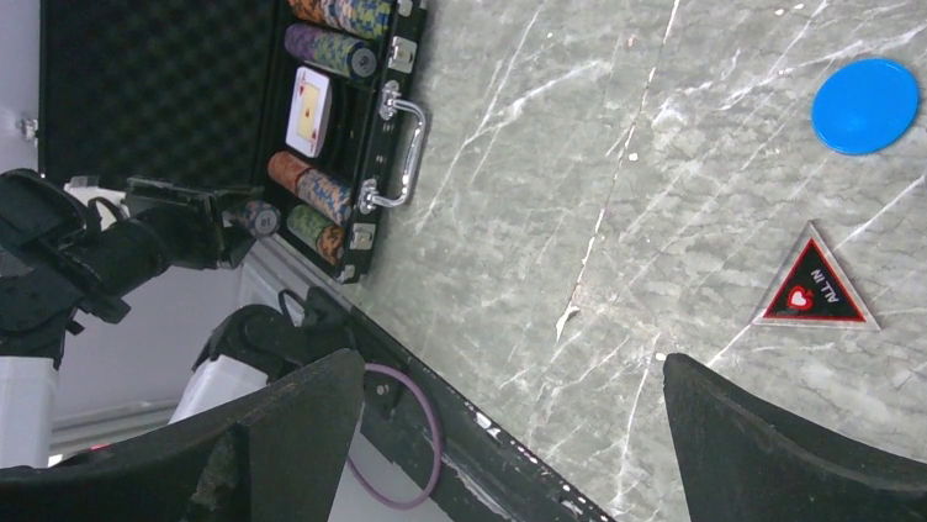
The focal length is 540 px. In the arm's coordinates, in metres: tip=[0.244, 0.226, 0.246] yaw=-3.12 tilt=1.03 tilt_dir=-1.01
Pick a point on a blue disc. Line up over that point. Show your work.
Blue disc: at (868, 98)
Going straight down, the gripper lands at: (771, 312)
Error right in the picture ≈ 0.050 m
Error up in the picture ≈ 0.119 m
Picture right, in the arm's axes = (cos(yaw), sin(yaw)) = (cos(-3.12), sin(-3.12)) = (-1.000, -0.022)
Picture up, in the arm's axes = (-sin(yaw), cos(yaw)) = (0.022, -1.000)
Move = error right · picture right + error up · picture up = 0.050 · (-1.000, -0.022) + 0.119 · (0.022, -1.000) = (-0.047, -0.120) m
Goal = tip + move = (0.244, 0.226) + (-0.047, -0.120) = (0.197, 0.106) m
Distance to move = √((-0.047)² + (-0.120)²) = 0.129 m
Already lined up (within 0.02 m)? 0.129 ≥ 0.02, so no
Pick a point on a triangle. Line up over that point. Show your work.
Triangle: at (810, 299)
Going straight down, the gripper lands at: (771, 312)
Error right in the picture ≈ 0.022 m
Error up in the picture ≈ 0.010 m
Picture right, in the arm's axes = (cos(yaw), sin(yaw)) = (cos(-3.12), sin(-3.12)) = (-1.000, -0.022)
Picture up, in the arm's axes = (-sin(yaw), cos(yaw)) = (0.022, -1.000)
Move = error right · picture right + error up · picture up = 0.022 · (-1.000, -0.022) + 0.010 · (0.022, -1.000) = (-0.022, -0.010) m
Goal = tip + move = (0.244, 0.226) + (-0.022, -0.010) = (0.222, 0.216) m
Distance to move = √((-0.022)² + (-0.010)²) = 0.024 m
Already lined up (within 0.02 m)? 0.024 ≥ 0.02, so no
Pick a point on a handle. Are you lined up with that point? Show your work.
Handle: at (392, 104)
Going straight down, the gripper lands at: (771, 312)
Error right in the picture ≈ -0.332 m
Error up in the picture ≈ 0.183 m
Picture right, in the arm's axes = (cos(yaw), sin(yaw)) = (cos(-3.12), sin(-3.12)) = (-1.000, -0.022)
Picture up, in the arm's axes = (-sin(yaw), cos(yaw)) = (0.022, -1.000)
Move = error right · picture right + error up · picture up = -0.332 · (-1.000, -0.022) + 0.183 · (0.022, -1.000) = (0.336, -0.176) m
Goal = tip + move = (0.244, 0.226) + (0.336, -0.176) = (0.580, 0.050) m
Distance to move = √(0.336² + (-0.176)²) = 0.379 m
Lined up (within 0.02 m)? 0.379 ≥ 0.02, so no
